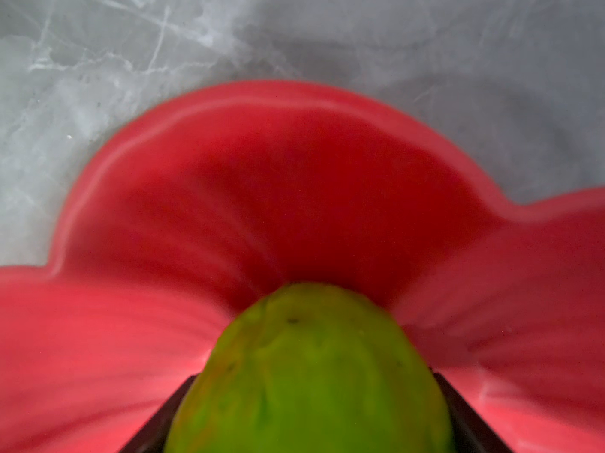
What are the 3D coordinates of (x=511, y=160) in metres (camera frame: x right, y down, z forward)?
(0.063, -0.019, 0.084)

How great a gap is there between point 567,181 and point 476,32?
4.9cm

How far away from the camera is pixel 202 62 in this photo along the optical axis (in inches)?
3.71

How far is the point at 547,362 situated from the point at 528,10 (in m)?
0.096

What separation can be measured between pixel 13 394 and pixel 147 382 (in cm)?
3.8

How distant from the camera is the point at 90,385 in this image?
0.105 meters

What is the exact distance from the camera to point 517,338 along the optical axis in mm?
87

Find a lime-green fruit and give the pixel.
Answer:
(305, 389)

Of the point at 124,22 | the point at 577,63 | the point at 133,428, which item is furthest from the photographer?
the point at 133,428

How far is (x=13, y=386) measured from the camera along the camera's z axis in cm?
9.1

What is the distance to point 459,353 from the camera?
0.099 metres

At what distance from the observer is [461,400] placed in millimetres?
76

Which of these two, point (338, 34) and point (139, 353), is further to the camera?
point (139, 353)

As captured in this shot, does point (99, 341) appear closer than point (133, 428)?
Yes

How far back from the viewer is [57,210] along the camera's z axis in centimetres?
11.9

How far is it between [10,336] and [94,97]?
0.075 m

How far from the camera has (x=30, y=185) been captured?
11.9 centimetres

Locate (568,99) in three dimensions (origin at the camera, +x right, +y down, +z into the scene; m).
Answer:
(0.075, -0.034, 0.078)
